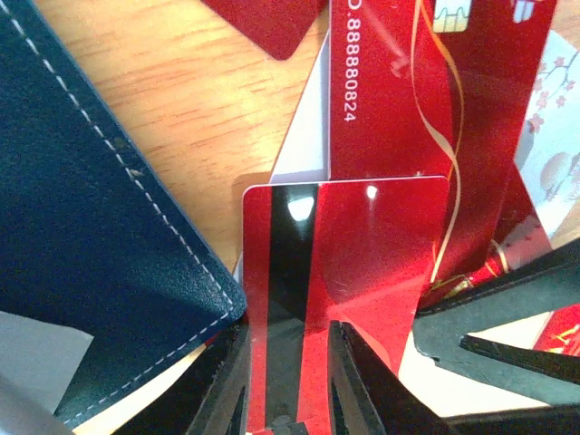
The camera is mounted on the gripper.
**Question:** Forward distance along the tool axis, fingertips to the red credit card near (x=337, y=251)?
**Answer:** 8 mm.

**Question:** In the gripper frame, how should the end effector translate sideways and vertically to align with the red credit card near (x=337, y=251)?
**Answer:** 12 mm right, 23 mm up.

